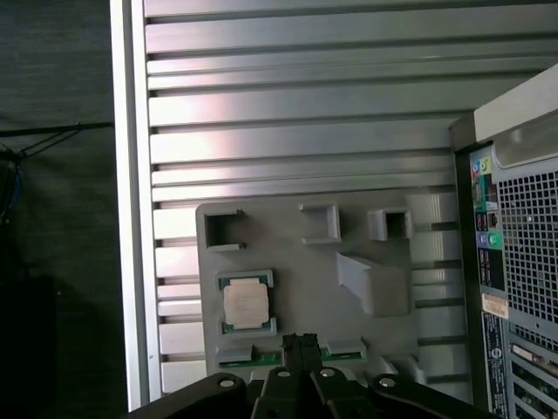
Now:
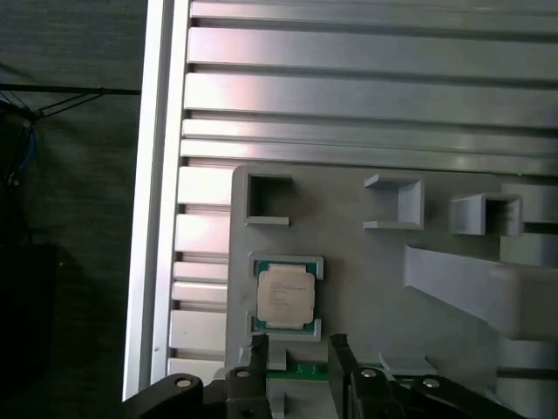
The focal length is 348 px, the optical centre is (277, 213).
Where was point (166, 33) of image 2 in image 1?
[131, 104]
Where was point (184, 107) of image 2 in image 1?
[151, 163]
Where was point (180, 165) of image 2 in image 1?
[153, 209]
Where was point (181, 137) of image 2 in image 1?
[152, 186]
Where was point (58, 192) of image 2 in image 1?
[48, 226]
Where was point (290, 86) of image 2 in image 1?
[234, 137]
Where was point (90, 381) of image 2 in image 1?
[98, 401]
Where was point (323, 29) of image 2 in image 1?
[256, 88]
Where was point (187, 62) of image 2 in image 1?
[149, 126]
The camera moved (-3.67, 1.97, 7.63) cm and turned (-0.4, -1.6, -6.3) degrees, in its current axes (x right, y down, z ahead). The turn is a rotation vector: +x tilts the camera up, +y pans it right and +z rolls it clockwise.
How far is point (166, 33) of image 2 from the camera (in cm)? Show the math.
In image 1: (131, 104)
Lens distortion: small
Without the rotation = (131, 104) rotated by (0.4, 1.6, 6.3) degrees = (155, 88)
Shift in y = 88 − 33 = 55 px
Pixels from centre = 88 − 213 = -125 px
Depth = (focal length × move down − pixels from centre × move ahead) ÷ shift = (348 × 1.97 − (-125) × 7.63) ÷ 55 = (685.56 − (-953.75)) ÷ 55 = 1639.31 ÷ 55 = 29.8 cm
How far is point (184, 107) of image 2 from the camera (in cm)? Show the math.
In image 1: (151, 163)
Lens distortion: small
Without the rotation = (151, 163) rotated by (0.4, 1.6, 6.3) degrees = (168, 148)
Shift in y = 148 − 107 = 41 px
Pixels from centre = 148 − 213 = -65 px
Depth = (focal length × move down − pixels from centre × move ahead) ÷ shift = (348 × 1.97 − (-65) × 7.63) ÷ 41 = (685.56 − (-495.95)) ÷ 41 = 1181.51 ÷ 41 = 28.8 cm
